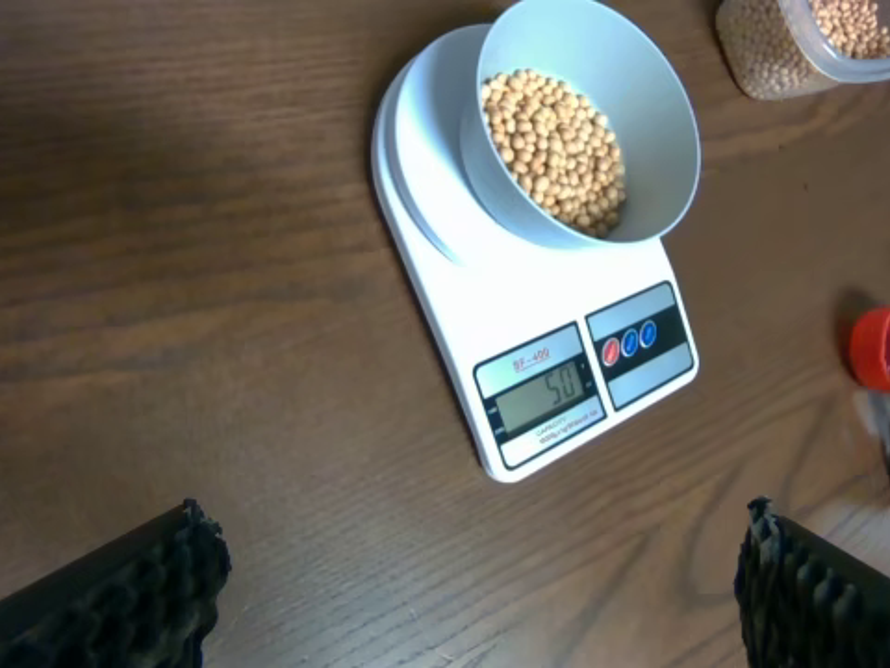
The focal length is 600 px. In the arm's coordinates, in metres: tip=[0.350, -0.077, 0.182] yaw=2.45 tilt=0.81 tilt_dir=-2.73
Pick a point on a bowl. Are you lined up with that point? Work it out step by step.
Bowl: at (566, 38)
Spot straight below the gripper: (292, 506)
Offset right in the picture ≈ 0.101 m
Offset up in the picture ≈ 0.223 m
Picture right, in the arm's axes = (cos(yaw), sin(yaw)) = (cos(2.45), sin(2.45)) = (-0.770, 0.638)
Picture up, in the arm's axes = (-sin(yaw), cos(yaw)) = (-0.638, -0.770)
Move = offset right × picture right + offset up × picture up = 0.101 × (-0.770, 0.638) + 0.223 × (-0.638, -0.770) = (-0.220, -0.107) m
Target = tip + move = (0.350, -0.077) + (-0.220, -0.107) = (0.130, -0.184) m
Distance to move = √((-0.220)² + (-0.107)²) = 0.245 m
Lined up (within 0.02 m)? 0.245 ≥ 0.02, so no
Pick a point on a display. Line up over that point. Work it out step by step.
Display: at (549, 390)
Spot straight below the gripper: (292, 506)
Offset right in the picture ≈ 0.121 m
Offset up in the picture ≈ 0.057 m
Picture right, in the arm's axes = (cos(yaw), sin(yaw)) = (cos(2.45), sin(2.45)) = (-0.770, 0.638)
Picture up, in the arm's axes = (-sin(yaw), cos(yaw)) = (-0.638, -0.770)
Move = offset right × picture right + offset up × picture up = 0.121 × (-0.770, 0.638) + 0.057 × (-0.638, -0.770) = (-0.130, 0.033) m
Target = tip + move = (0.350, -0.077) + (-0.130, 0.033) = (0.220, -0.044) m
Distance to move = √((-0.130)² + 0.033²) = 0.134 m
Lined up to begin with (within 0.02 m)? 0.134 ≥ 0.02, so no
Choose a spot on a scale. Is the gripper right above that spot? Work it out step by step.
Scale: at (559, 323)
Spot straight below the gripper: (292, 506)
Offset right in the picture ≈ 0.124 m
Offset up in the picture ≈ 0.092 m
Picture right, in the arm's axes = (cos(yaw), sin(yaw)) = (cos(2.45), sin(2.45)) = (-0.770, 0.638)
Picture up, in the arm's axes = (-sin(yaw), cos(yaw)) = (-0.638, -0.770)
Move = offset right × picture right + offset up × picture up = 0.124 × (-0.770, 0.638) + 0.092 × (-0.638, -0.770) = (-0.154, 0.008) m
Target = tip + move = (0.350, -0.077) + (-0.154, 0.008) = (0.196, -0.069) m
Distance to move = √((-0.154)² + 0.008²) = 0.154 m
Lined up (within 0.02 m)? 0.154 ≥ 0.02, so no
